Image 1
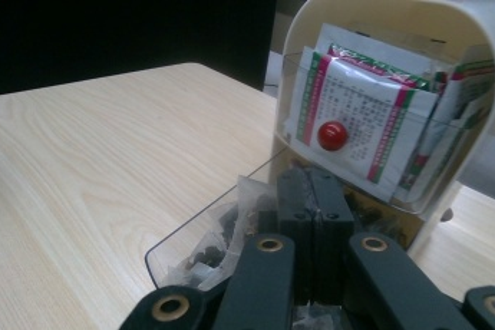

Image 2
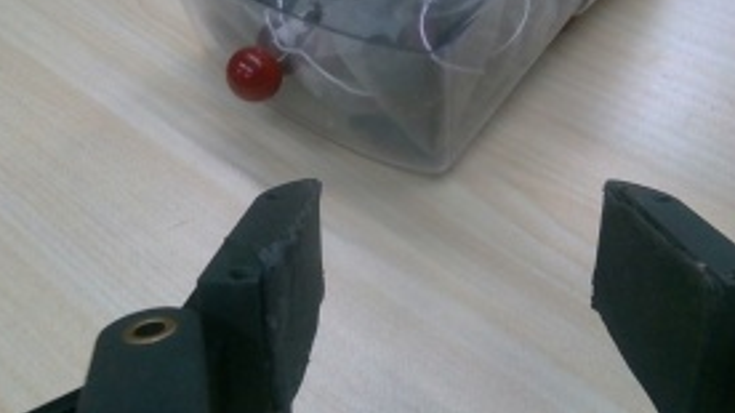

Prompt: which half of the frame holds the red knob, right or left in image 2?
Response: Left.

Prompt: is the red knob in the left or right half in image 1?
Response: Right.

